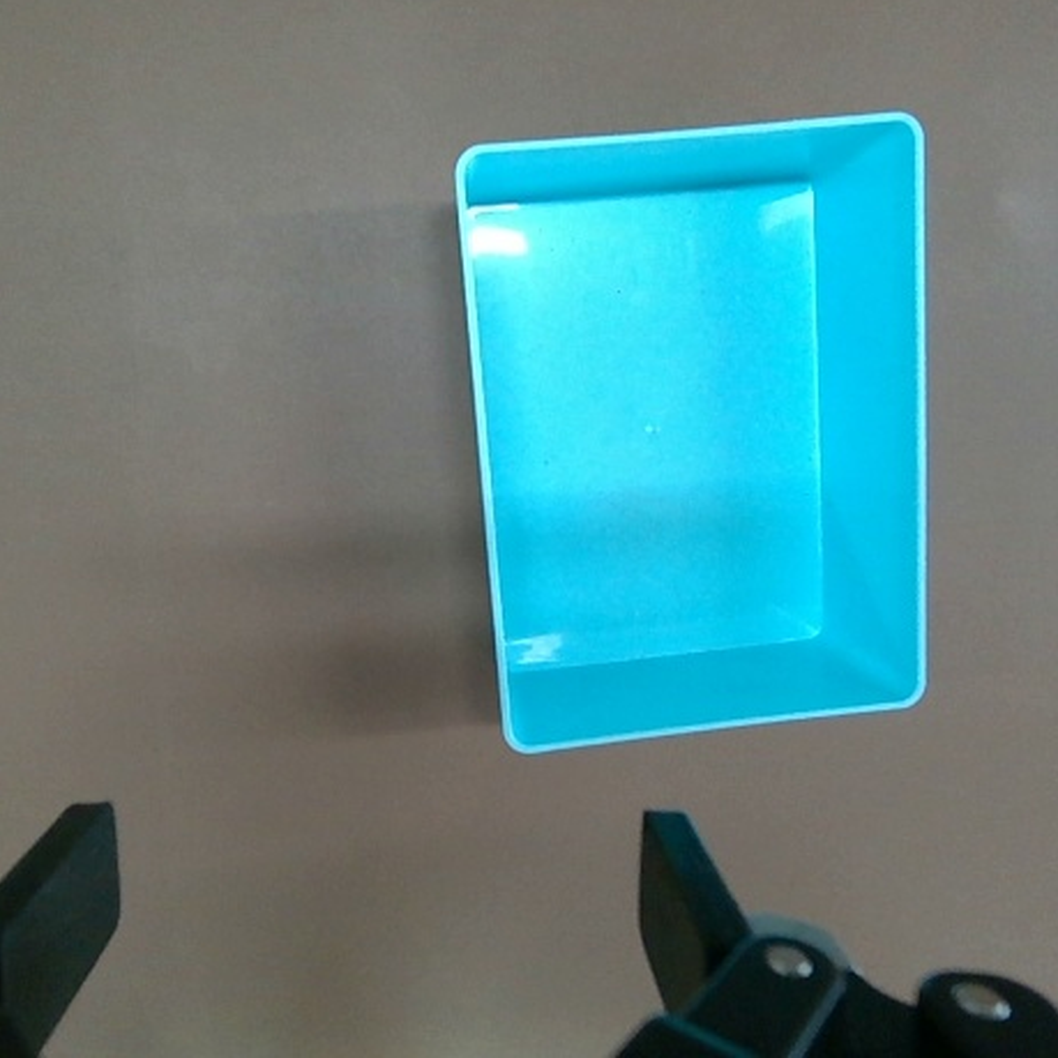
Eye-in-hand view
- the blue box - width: 25 cm.
